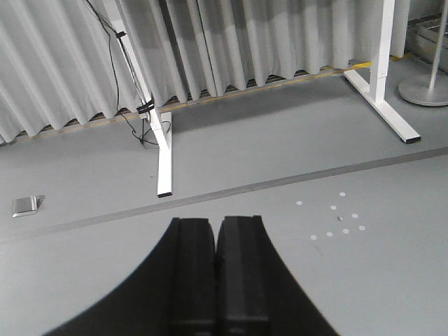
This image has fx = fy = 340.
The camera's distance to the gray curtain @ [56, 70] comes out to 74.6 inches.
